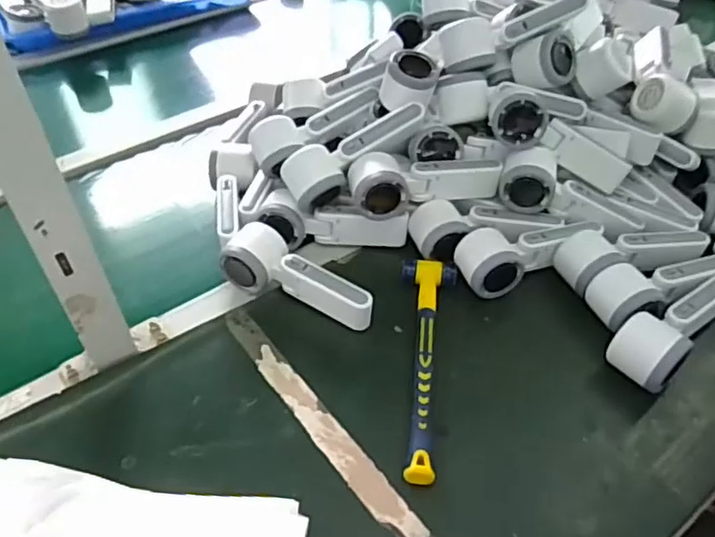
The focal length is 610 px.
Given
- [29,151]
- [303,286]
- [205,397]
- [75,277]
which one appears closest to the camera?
[29,151]

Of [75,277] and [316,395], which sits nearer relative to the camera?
[75,277]

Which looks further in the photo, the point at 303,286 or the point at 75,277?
the point at 303,286

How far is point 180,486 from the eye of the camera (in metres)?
0.503

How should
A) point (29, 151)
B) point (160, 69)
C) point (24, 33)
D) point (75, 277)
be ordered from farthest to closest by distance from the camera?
point (160, 69) > point (24, 33) > point (75, 277) > point (29, 151)

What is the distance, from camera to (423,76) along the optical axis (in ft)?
2.233

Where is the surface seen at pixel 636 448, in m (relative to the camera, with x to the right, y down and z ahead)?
(0.243, 0.157, 0.535)

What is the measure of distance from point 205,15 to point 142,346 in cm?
78.0

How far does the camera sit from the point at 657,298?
581 millimetres

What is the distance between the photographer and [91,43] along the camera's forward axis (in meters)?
1.057

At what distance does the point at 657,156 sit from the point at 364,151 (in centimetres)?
36.1

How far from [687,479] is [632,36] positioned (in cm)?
60.9

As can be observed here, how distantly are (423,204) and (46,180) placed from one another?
377 millimetres

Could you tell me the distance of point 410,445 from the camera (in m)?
0.518

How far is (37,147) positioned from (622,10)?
80.9 centimetres

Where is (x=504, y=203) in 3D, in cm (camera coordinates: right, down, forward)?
(16.1, -7.1, 67.5)

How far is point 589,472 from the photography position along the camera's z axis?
55.4 centimetres

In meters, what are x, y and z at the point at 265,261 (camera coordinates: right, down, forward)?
(-0.093, -0.007, 0.622)

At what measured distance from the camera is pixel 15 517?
0.414 m

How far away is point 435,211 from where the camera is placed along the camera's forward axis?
67.3cm

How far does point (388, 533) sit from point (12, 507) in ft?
0.881

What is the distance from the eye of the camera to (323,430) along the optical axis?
21.11 inches

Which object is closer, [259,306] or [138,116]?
[259,306]
